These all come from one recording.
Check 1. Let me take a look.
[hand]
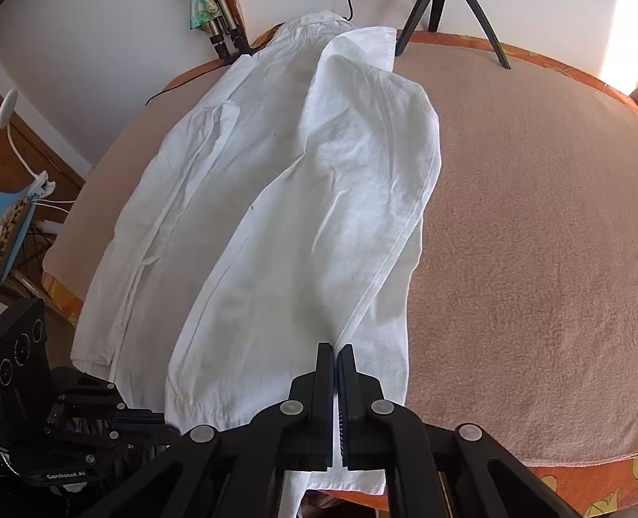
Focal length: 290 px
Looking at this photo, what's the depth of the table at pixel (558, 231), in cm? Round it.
17

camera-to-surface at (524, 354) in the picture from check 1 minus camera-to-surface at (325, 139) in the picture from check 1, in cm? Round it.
-10

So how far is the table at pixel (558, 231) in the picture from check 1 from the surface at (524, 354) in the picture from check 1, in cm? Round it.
11

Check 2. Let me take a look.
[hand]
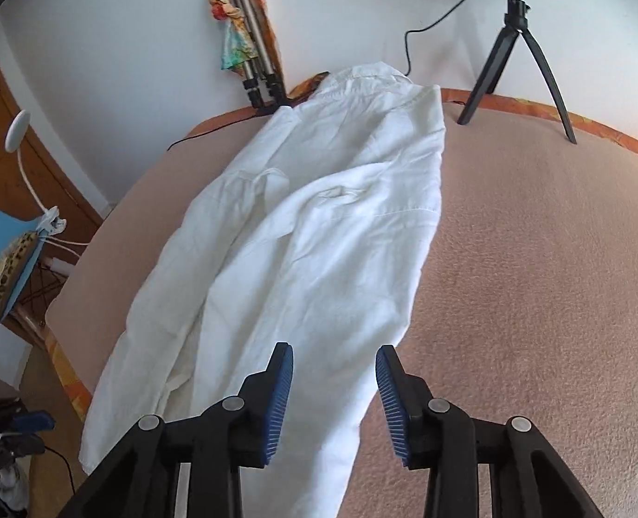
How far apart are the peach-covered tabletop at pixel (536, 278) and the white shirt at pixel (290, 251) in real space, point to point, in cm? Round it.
19

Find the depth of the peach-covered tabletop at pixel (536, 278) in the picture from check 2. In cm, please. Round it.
17

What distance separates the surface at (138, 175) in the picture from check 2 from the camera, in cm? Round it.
105

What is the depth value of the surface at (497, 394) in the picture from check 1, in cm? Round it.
14

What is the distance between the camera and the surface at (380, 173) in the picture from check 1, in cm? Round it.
21

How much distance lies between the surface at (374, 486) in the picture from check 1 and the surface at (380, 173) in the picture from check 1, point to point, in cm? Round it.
21

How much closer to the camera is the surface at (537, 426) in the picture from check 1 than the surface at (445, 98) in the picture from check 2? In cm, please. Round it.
25

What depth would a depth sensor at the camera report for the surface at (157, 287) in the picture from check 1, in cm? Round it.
24

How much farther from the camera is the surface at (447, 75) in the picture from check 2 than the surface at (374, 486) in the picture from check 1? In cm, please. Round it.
26

